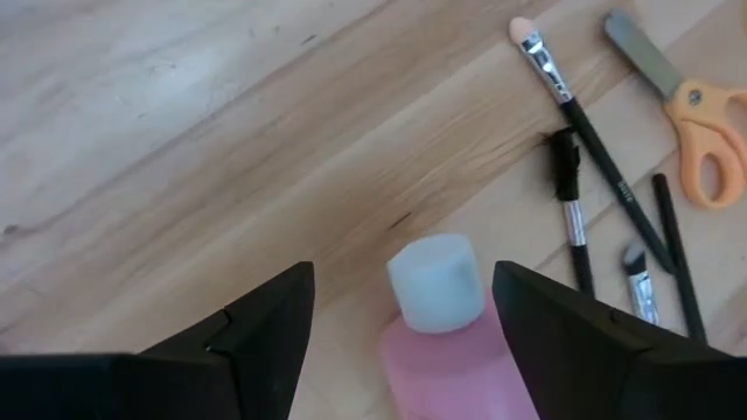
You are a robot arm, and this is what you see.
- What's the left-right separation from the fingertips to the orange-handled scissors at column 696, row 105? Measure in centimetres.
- Probably 13.8 centimetres right.
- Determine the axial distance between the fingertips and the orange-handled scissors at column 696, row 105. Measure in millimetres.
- Roughly 84 millimetres ahead of the tips.
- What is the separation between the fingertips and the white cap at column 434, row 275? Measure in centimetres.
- Around 0.8 centimetres to the white cap at column 434, row 275.
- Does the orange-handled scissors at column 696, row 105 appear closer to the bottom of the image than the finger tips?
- No.
